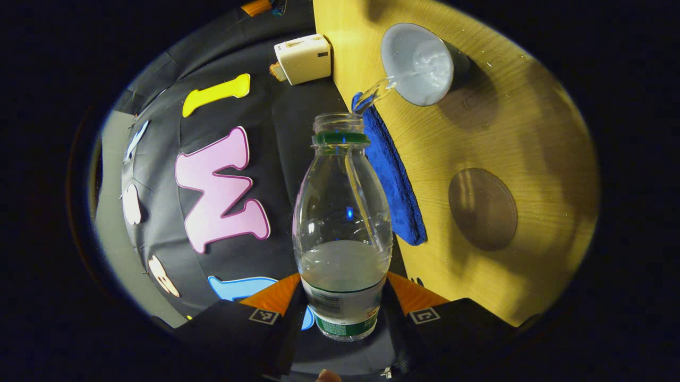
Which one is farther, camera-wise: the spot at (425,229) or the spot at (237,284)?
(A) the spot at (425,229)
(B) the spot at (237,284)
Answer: (B)
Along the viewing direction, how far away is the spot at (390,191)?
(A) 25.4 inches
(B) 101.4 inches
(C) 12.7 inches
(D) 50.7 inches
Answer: (C)
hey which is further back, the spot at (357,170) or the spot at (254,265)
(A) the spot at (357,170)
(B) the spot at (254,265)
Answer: (B)
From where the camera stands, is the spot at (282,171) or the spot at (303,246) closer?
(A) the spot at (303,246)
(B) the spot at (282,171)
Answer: (A)
